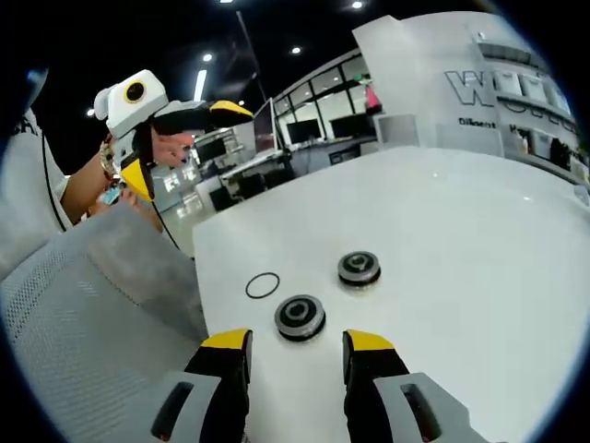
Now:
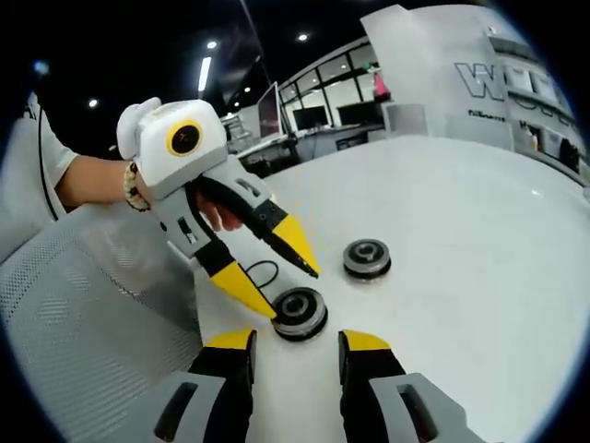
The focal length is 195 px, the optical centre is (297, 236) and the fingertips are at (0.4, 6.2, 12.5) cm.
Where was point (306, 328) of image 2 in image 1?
[307, 330]
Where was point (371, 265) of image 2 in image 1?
[363, 274]
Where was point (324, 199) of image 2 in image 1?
[319, 214]
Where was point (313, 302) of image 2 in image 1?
[313, 307]
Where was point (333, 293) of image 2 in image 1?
[329, 299]
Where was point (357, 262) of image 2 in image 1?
[350, 272]
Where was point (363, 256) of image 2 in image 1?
[356, 266]
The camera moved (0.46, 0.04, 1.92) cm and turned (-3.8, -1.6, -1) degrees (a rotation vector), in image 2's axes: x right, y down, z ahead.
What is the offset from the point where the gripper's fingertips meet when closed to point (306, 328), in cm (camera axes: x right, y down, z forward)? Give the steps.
Same point in image 1: (307, 330)
Lens distortion: small
Corrected for the turn = (307, 330) rotated by (3.8, 1.6, 1) degrees = (311, 315)
Parallax in y = 315 − 328 = -13 px
Pixels from centre = 315 − 236 = 79 px
Depth = (focal length × move down − pixels from centre × move ahead) / parallax = (195 × 0.04 − 79 × 1.92) / (-13) = (7.8 − 151.68) / (-13) = -143.88 / (-13) = 11.1 cm
Right of the camera ≈ 0.5 cm
Down from the camera ≈ 5.7 cm
Offset = (right, down, depth) − fingertips = (0.5, 5.7, 11.1) − (0.4, 6.2, 12.5) = (0.1, -0.5, -1.4) cm
If I closed now, would that point be between the fingertips? yes
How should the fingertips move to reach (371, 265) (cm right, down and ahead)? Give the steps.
Same point in image 1: (363, 274)
Lens distortion: small
Corrected for the turn = (363, 274) rotated by (3.8, 1.6, 1) degrees = (368, 262)
Parallax in x = 368 − 371 = -3 px, too small to triangulate
Estimated depth ≈ 14.7 cm
Right of the camera ≈ 6.0 cm
Down from the camera ≈ 2.3 cm
Offset = (right, down, depth) − fingertips = (6.0, 2.3, 14.7) − (0.4, 6.2, 12.5) = (5.6, -3.9, 2.2) cm
If I closed now, would that point be between the fingertips? no
